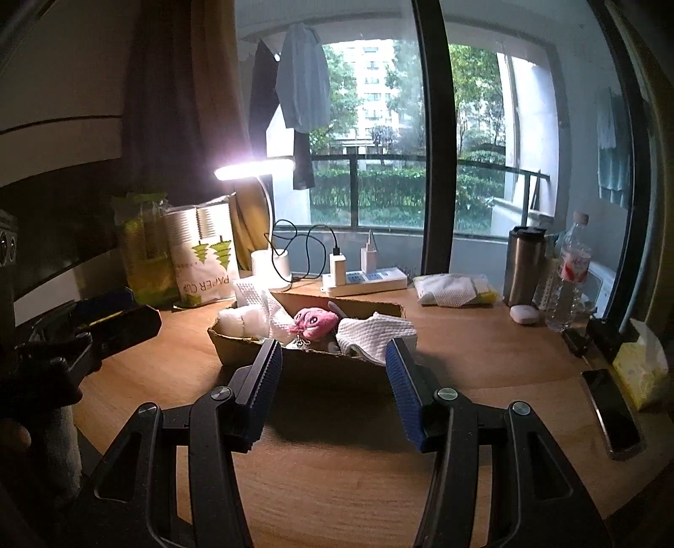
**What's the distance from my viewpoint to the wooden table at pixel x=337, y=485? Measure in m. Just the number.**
0.189

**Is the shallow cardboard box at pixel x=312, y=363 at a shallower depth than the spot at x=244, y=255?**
yes

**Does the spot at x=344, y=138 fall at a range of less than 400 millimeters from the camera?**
no

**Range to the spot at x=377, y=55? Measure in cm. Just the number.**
53.3

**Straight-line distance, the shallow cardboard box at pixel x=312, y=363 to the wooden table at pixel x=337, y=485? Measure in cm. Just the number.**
14.5

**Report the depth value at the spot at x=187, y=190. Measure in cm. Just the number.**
56.8

